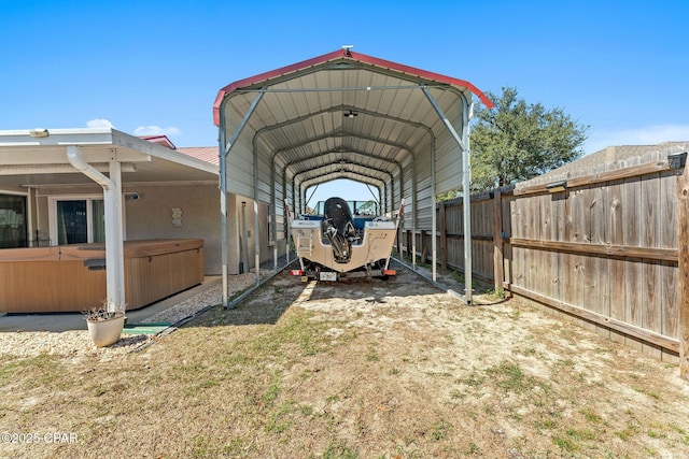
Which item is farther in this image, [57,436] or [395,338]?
[395,338]

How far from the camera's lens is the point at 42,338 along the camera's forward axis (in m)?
4.24

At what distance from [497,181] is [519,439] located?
2701cm

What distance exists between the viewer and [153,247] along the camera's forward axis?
18.8ft

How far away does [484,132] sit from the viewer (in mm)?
25609

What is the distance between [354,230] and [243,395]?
16.8 ft

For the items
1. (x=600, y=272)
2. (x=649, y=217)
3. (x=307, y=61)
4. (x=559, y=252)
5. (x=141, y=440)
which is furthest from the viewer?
(x=307, y=61)

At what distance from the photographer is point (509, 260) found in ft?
18.8

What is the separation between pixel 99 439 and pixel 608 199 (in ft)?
17.3

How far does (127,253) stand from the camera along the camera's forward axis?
5168 mm

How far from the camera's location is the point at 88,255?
5230mm

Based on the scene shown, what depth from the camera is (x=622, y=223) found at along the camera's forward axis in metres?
3.52

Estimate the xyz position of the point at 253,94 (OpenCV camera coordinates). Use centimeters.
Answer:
(-169, -252, 598)

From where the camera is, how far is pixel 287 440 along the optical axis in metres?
2.18

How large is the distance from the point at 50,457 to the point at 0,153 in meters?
4.51

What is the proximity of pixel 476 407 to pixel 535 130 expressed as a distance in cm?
2622

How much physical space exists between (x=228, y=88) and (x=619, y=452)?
249 inches

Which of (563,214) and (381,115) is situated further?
(381,115)

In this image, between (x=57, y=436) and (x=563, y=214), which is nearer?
(x=57, y=436)

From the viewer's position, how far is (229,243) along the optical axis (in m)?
9.10

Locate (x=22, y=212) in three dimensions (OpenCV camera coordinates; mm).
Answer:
(-8531, -456, 8531)

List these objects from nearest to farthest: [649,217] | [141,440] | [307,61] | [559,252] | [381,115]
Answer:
[141,440], [649,217], [559,252], [307,61], [381,115]

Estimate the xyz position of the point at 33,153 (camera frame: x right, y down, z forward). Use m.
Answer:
(-4.36, -1.07, 4.53)
